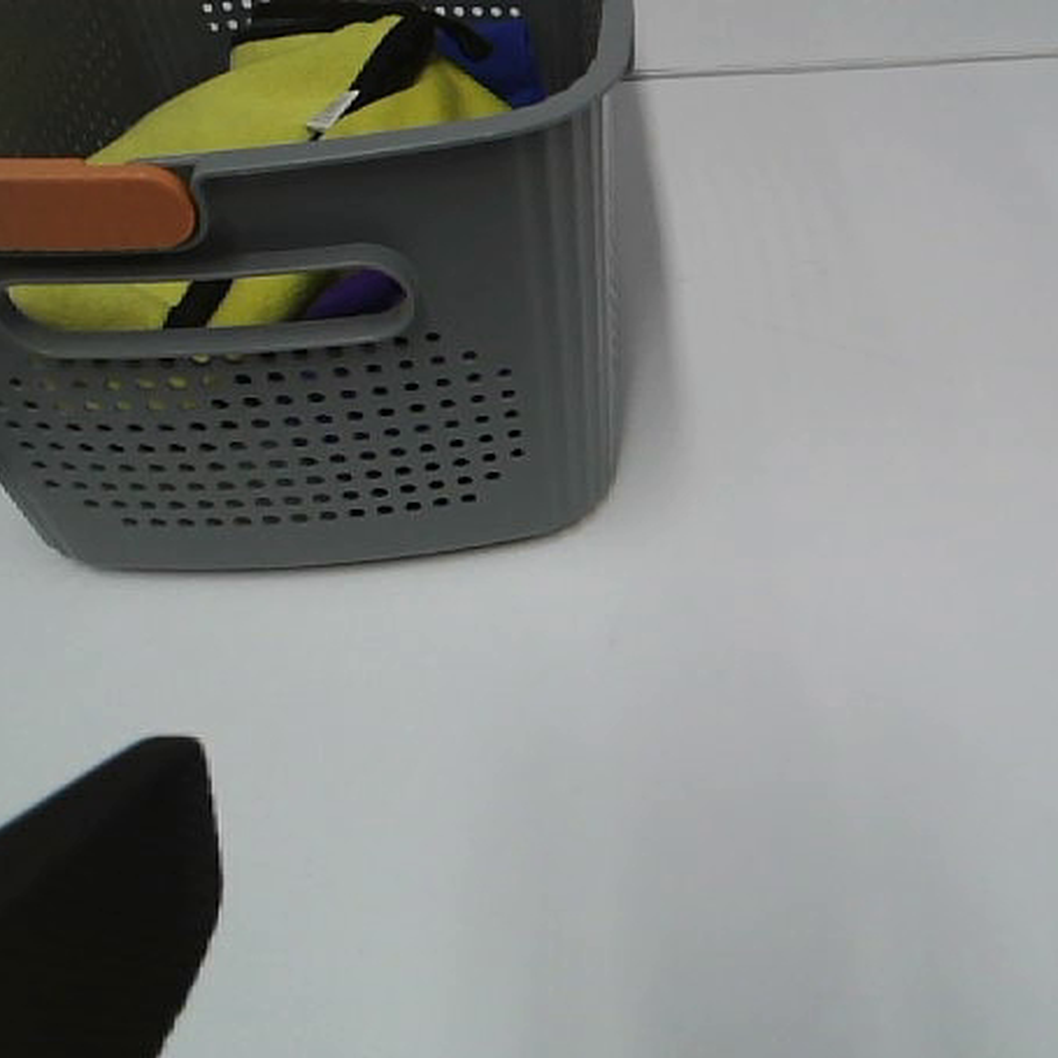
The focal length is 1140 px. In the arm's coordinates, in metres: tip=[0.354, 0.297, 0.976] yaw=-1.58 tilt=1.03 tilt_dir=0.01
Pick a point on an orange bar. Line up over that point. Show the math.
Orange bar: pixel (54, 203)
Where the gripper would land: below the picture
Offset right in the picture ≈ -0.148 m
Offset up in the picture ≈ 0.186 m
Picture right, in the arm's axes = (cos(yaw), sin(yaw)) = (cos(-1.58), sin(-1.58)) = (-0.009, -1.000)
Picture up, in the arm's axes = (-sin(yaw), cos(yaw)) = (1.000, -0.009)
Move = offset right × picture right + offset up × picture up = -0.148 × (-0.009, -1.000) + 0.186 × (1.000, -0.009) = (0.187, 0.146) m
Target = tip + move = (0.354, 0.297) + (0.187, 0.146) = (0.541, 0.443) m
Length of the move = √(0.187² + 0.146²) = 0.237 m
Lined up before moving (within 0.02 m)? 0.237 ≥ 0.02, so no
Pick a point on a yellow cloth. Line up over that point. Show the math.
Yellow cloth: pixel (312, 105)
Where the gripper would land: below the picture
Offset right in the picture ≈ -0.135 m
Offset up in the picture ≈ 0.357 m
Picture right, in the arm's axes = (cos(yaw), sin(yaw)) = (cos(-1.58), sin(-1.58)) = (-0.009, -1.000)
Picture up, in the arm's axes = (-sin(yaw), cos(yaw)) = (1.000, -0.009)
Move = offset right × picture right + offset up × picture up = -0.135 × (-0.009, -1.000) + 0.357 × (1.000, -0.009) = (0.358, 0.132) m
Target = tip + move = (0.354, 0.297) + (0.358, 0.132) = (0.712, 0.429) m
Length of the move = √(0.358² + 0.132²) = 0.382 m
Lined up before moving (within 0.02 m)? 0.382 ≥ 0.02, so no
